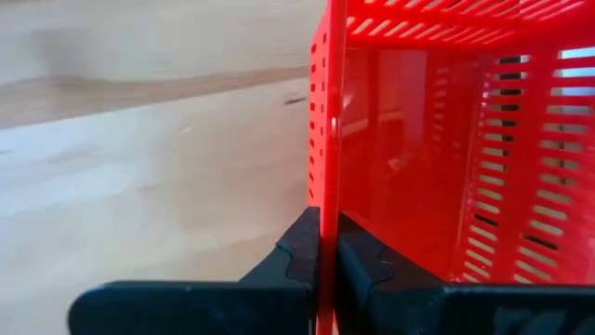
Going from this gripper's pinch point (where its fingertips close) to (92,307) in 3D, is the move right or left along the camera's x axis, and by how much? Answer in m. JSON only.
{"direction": "left", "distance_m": 0.034}

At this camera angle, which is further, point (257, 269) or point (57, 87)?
point (57, 87)

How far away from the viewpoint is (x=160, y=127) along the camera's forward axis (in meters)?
0.167

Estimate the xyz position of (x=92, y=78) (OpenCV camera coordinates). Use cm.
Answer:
(-11.0, -4.9, 15.8)

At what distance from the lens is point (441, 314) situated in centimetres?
3.7

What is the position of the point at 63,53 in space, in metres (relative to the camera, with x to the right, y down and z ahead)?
(-0.122, -0.060, 0.154)

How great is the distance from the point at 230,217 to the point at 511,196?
167mm

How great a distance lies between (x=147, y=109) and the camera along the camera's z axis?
165 millimetres

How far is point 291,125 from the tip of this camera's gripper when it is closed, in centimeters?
8.4

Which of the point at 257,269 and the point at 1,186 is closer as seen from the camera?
the point at 257,269

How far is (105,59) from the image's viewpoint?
0.517 feet

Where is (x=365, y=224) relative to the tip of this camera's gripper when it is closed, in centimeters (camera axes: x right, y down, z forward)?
(3.2, 1.6, 8.2)

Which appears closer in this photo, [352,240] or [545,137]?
[352,240]

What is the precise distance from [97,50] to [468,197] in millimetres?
236

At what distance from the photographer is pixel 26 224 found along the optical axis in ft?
0.535

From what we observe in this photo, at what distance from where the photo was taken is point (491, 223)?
0.189 meters

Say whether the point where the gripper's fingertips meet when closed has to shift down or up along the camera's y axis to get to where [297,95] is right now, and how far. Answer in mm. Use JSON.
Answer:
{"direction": "up", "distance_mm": 63}

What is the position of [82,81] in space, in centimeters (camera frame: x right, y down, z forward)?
(-11.5, -4.7, 15.7)

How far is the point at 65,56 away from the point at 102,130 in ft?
0.135

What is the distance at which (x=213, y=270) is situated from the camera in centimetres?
18.4

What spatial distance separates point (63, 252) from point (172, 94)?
0.109m

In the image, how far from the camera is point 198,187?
17.5 cm

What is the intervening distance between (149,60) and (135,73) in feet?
0.035

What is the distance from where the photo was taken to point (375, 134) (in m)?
0.183

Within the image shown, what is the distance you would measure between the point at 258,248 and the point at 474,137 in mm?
154
